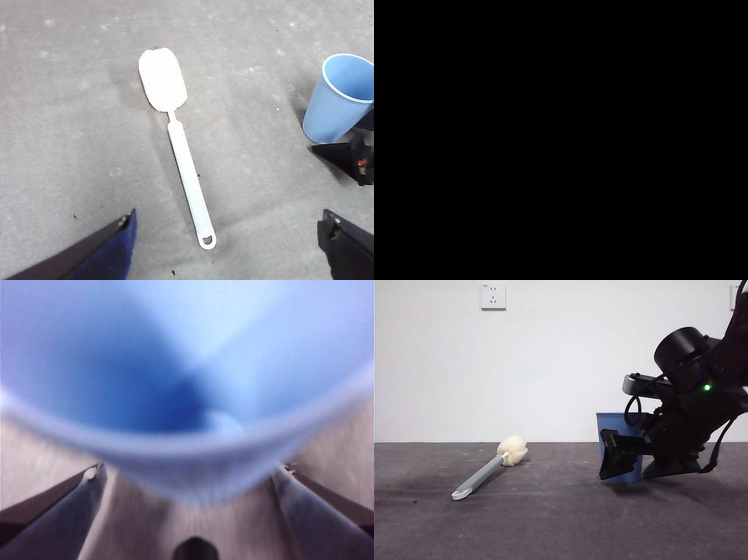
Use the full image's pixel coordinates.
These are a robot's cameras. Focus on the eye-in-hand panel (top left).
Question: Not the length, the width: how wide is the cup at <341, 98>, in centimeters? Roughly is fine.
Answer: It's about 7 cm across.

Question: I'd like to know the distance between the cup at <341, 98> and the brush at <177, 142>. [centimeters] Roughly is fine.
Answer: approx 20 cm

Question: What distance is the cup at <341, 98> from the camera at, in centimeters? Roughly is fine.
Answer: 39 cm or so.

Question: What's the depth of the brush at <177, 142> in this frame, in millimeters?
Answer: 418 mm, roughly.

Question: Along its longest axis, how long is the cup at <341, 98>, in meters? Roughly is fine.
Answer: Estimated 0.12 m.

